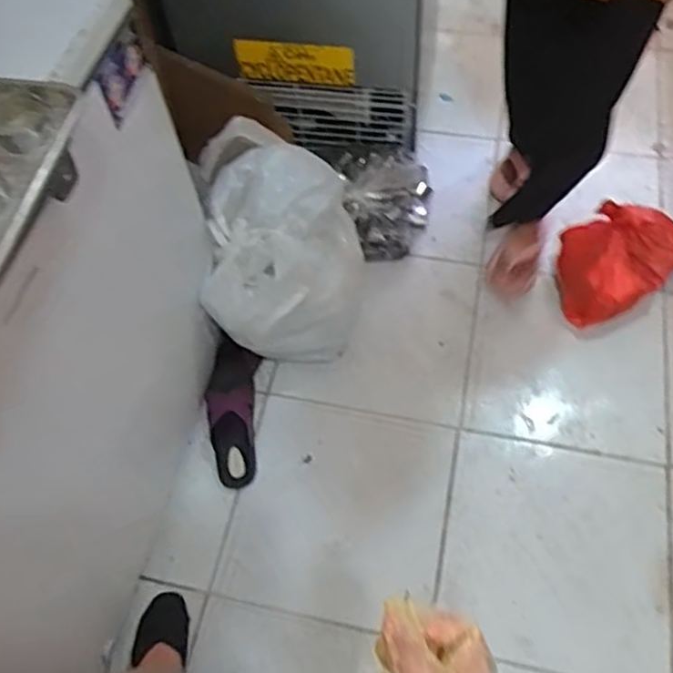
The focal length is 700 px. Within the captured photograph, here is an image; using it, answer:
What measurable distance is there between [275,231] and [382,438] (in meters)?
0.47

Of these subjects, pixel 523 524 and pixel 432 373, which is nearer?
pixel 523 524

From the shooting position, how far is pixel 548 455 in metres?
1.36

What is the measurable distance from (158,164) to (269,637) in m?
0.81

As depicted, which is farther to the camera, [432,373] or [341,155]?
[341,155]

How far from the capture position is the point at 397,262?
5.123ft

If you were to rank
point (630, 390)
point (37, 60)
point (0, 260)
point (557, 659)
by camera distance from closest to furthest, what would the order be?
1. point (0, 260)
2. point (37, 60)
3. point (557, 659)
4. point (630, 390)

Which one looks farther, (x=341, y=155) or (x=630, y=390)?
(x=341, y=155)

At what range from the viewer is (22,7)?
3.066 ft

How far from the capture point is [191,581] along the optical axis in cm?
127.8

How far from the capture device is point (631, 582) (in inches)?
49.38

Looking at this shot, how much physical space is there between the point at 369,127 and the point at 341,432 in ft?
2.20

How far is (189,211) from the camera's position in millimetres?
1223

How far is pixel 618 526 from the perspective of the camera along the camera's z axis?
1.29 meters

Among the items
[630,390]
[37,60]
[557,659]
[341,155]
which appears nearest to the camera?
[37,60]

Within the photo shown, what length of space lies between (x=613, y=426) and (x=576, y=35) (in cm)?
73.6

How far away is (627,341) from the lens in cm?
143.4

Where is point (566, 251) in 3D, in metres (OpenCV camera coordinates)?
(0.479, -0.177, 1.438)

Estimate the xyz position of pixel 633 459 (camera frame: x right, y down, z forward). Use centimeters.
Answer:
(56.4, 23.2, 133.8)

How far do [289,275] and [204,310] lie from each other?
0.17 metres

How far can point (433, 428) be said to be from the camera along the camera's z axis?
141.1 cm

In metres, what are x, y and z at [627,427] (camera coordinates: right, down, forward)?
(0.566, 0.176, 1.368)
